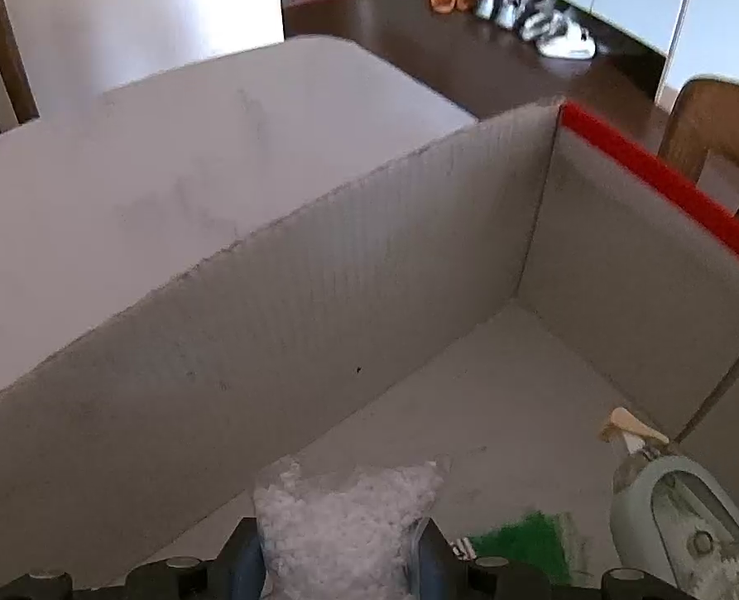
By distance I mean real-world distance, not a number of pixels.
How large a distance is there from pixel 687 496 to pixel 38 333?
0.938ft

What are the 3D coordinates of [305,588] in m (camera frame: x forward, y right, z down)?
(0.130, -0.014, 0.066)

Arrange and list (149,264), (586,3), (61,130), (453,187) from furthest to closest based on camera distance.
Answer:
(586,3)
(61,130)
(149,264)
(453,187)

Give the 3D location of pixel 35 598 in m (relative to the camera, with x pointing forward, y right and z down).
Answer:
(0.076, -0.051, 0.044)

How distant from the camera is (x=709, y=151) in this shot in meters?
0.463

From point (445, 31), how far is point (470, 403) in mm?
2176

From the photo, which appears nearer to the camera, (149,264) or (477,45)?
(149,264)

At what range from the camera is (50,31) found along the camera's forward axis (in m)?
0.936

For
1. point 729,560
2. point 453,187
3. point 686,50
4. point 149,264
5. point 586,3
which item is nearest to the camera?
point 729,560

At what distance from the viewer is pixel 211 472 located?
0.658ft

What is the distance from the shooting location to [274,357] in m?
0.189

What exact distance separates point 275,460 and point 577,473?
0.394 ft

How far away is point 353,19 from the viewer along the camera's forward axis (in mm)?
2198

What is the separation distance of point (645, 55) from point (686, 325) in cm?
205.1

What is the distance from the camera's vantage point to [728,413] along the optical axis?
0.208 m

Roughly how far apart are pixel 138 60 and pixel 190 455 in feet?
3.644

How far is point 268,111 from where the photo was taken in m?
0.393

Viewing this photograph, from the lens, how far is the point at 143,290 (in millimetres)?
293

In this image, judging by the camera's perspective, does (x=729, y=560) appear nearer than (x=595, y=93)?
Yes

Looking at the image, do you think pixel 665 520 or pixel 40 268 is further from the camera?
pixel 40 268

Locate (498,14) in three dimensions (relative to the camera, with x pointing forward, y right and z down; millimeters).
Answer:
(2141, 492, -1094)

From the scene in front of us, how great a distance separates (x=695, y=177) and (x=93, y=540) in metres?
0.526

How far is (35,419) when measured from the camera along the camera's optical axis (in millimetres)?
134
